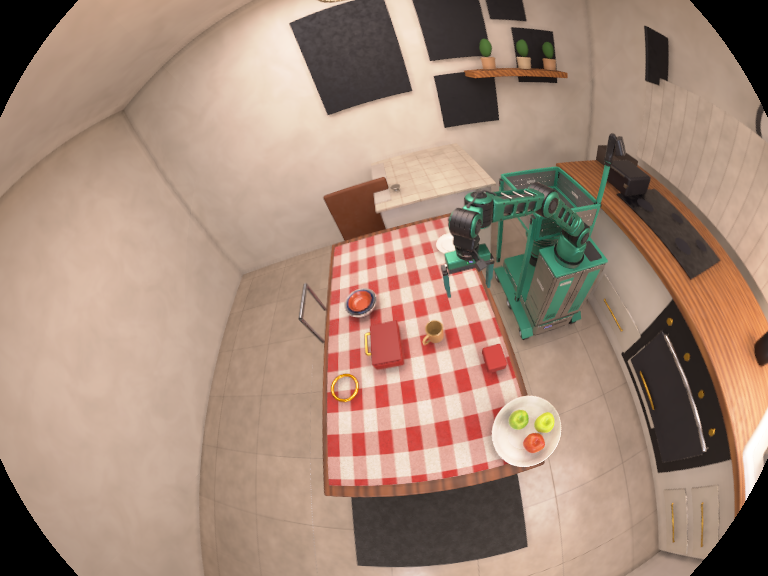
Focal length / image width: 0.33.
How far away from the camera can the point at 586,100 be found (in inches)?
62.78

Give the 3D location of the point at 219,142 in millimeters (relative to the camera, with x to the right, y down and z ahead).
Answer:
(-1632, -1444, 1848)

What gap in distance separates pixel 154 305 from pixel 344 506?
2.386 m

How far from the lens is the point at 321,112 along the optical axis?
6.031ft

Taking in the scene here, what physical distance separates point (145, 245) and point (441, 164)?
2.883 metres

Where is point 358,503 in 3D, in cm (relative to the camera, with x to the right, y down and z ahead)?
(-17.0, 143.6, 125.2)

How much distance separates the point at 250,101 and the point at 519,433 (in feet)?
9.606

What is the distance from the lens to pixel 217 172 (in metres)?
2.087

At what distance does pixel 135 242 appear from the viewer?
5.107 feet

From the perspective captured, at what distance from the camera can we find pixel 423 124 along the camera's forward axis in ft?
6.578

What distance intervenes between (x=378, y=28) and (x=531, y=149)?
197.6 centimetres

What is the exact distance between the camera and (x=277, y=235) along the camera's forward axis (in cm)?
284.1

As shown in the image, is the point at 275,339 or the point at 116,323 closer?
the point at 116,323

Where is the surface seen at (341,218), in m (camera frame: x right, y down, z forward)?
(-0.340, -0.556, 1.956)

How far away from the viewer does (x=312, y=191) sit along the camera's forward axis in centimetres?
246.3

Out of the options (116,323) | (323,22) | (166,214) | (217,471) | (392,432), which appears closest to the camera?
(392,432)

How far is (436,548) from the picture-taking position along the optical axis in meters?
0.939

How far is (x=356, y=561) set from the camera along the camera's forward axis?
0.966 metres

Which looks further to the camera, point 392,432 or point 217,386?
point 217,386

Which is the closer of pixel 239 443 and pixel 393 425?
pixel 393 425

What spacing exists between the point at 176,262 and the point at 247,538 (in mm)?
2769

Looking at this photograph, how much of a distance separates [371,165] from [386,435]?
7.124ft

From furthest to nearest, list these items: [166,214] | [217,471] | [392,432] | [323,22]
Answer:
[166,214]
[217,471]
[323,22]
[392,432]
